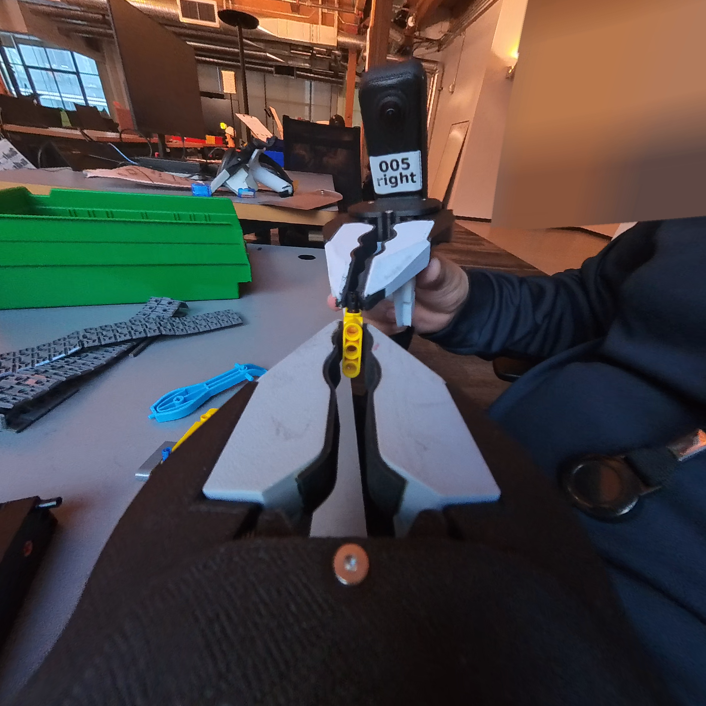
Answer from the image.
please estimate depth for the small black pin located at (351, 305)
Give it in inches.
Close to 5.5 inches.

For this image, determine the depth of the worktop located at (92, 453). Give it in inches.
I'd say 8.0 inches.

What distance is the green bin located at (115, 246) from the camera at (inches)?
Close to 13.4 inches.

Point (182, 654) and the short yellow beam located at (351, 346): which one is nearer to the camera?
Point (182, 654) sits closer.

How far is the short yellow beam located at (351, 346) from the small black pin located at (351, 305) (inches)?
Roughly 0.9 inches.

